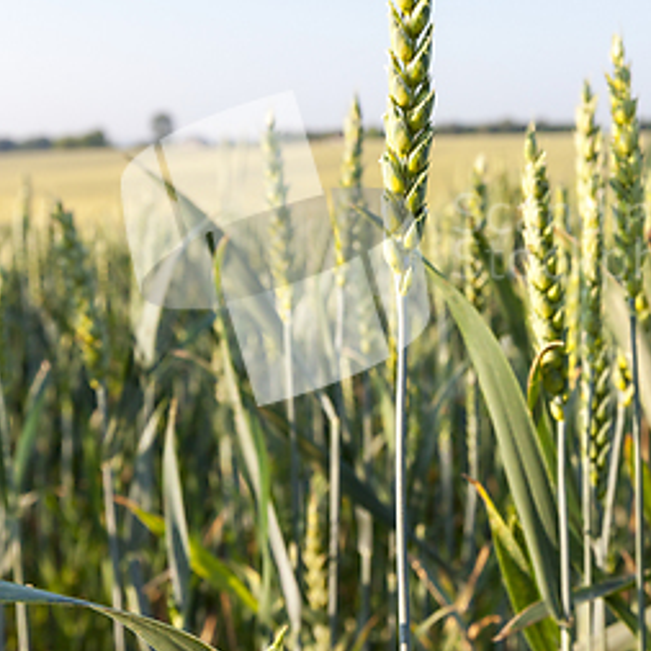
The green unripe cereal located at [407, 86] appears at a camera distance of 19.8 cm.
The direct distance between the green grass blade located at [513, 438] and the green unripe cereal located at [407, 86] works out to 12.0 cm.
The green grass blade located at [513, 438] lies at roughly 26.9 cm from the camera.
